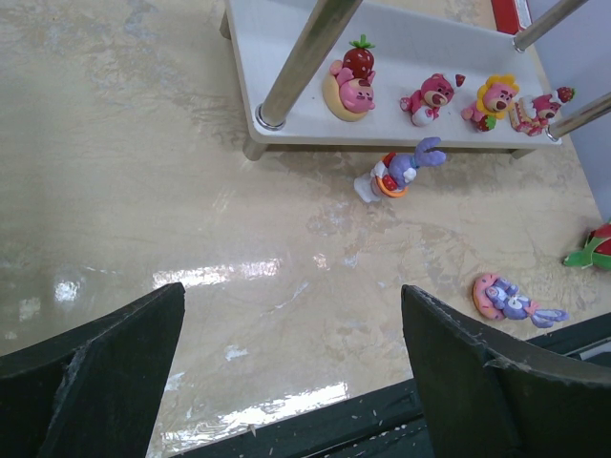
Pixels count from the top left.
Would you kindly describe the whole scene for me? The photo looks down at a shiny beige surface with a white shelf at the top holding several small pink bear-like figurines. Two purple figurines rest on the surface off the shelf, and a red and green object sits at the right edge. Dark gripper fingers reach in from the bottom.
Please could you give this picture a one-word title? Figurines
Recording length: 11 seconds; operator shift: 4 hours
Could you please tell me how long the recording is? The recording is 11 seconds long.
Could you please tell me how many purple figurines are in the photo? Two purple figurines
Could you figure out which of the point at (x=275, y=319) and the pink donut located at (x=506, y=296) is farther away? the pink donut located at (x=506, y=296)
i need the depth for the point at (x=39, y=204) Depth: 0.311 meters.
